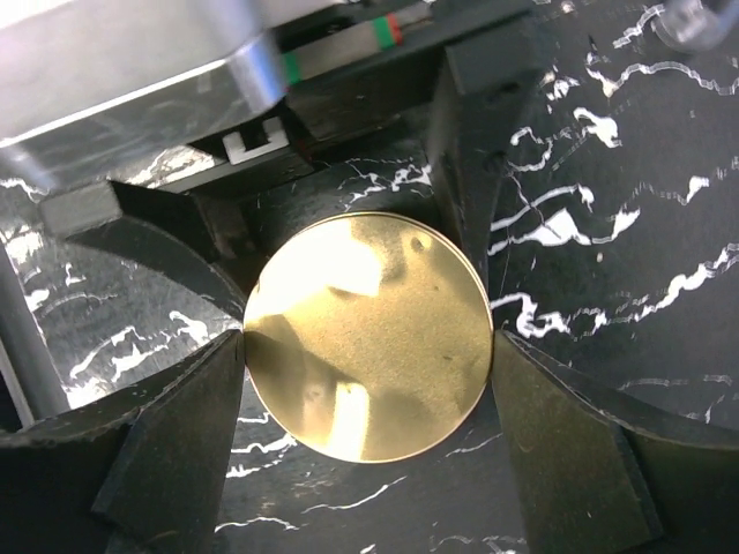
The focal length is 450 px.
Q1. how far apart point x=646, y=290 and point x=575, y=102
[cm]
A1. Approx. 9.0 cm

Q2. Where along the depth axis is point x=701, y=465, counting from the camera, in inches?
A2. Approx. 2.0 in

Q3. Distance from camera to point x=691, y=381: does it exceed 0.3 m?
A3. No

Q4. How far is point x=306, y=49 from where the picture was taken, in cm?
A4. Approx. 10.4 cm

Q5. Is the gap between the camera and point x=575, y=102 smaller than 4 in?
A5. No

